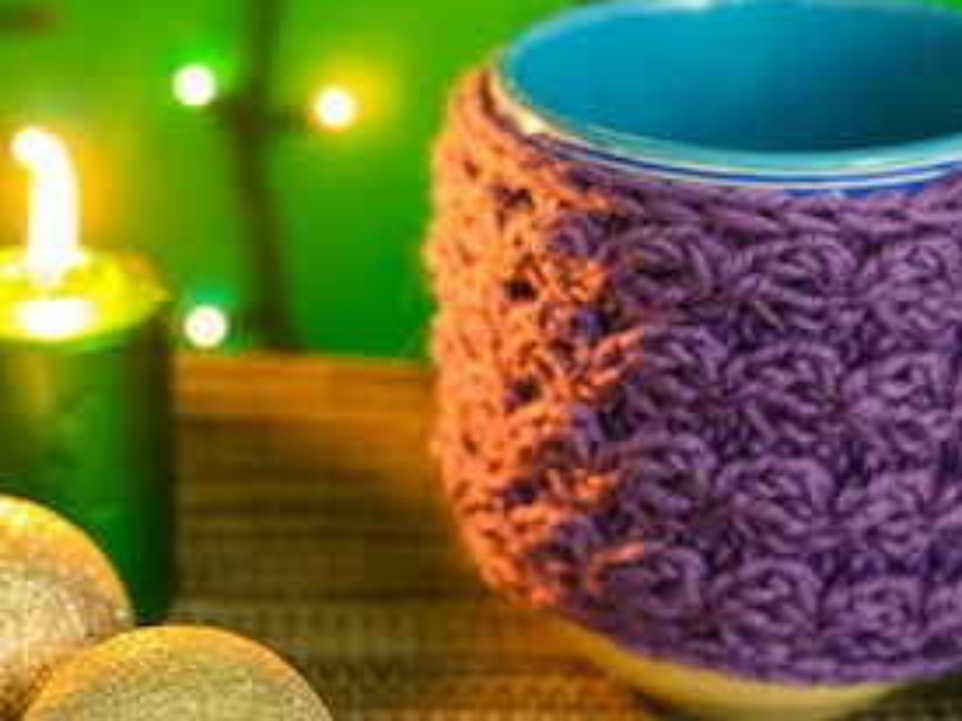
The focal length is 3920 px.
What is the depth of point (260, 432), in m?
0.719
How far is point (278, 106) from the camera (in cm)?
73.8
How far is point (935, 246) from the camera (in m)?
0.576
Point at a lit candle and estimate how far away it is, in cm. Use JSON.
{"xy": [61, 379], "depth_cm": 62.7}
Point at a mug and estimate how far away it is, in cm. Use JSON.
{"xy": [788, 337], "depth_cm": 57.6}
